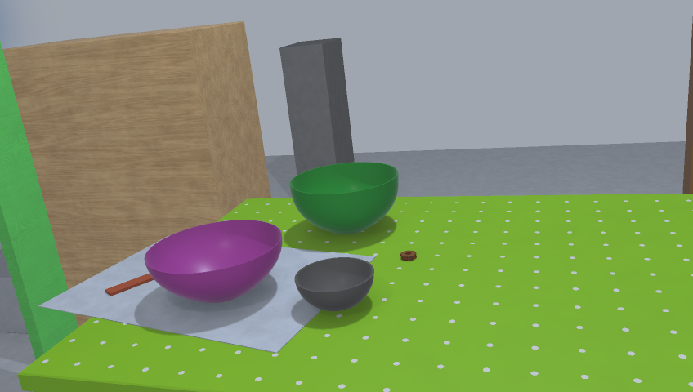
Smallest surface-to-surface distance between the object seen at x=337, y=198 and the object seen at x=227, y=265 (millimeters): 101
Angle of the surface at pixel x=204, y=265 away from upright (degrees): 51
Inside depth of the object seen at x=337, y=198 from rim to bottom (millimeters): 101
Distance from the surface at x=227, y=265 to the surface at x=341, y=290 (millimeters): 285
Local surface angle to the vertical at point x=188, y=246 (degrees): 26
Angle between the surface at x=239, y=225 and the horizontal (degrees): 81
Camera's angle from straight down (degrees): 72
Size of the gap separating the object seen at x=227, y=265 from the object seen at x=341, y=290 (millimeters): 44
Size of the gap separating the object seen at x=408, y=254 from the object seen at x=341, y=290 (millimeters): 116
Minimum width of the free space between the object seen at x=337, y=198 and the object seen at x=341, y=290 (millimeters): 156
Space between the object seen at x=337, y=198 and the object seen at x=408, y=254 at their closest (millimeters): 103
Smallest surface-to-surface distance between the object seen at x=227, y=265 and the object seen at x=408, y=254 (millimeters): 202
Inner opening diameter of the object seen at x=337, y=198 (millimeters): 204
